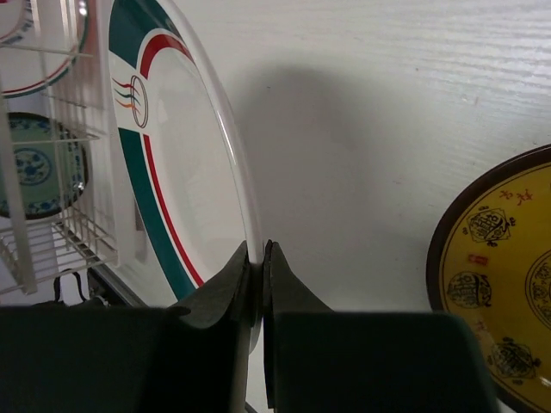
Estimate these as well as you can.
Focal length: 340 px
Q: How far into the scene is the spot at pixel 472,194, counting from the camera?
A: 175 mm from the camera.
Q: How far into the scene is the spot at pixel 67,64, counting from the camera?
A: 379 mm from the camera.
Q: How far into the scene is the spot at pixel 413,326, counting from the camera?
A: 33 mm from the camera.
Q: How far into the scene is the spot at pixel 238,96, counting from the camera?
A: 294 mm from the camera.
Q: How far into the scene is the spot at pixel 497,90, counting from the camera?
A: 170 mm from the camera.
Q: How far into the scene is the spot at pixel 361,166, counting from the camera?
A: 230 mm from the camera.
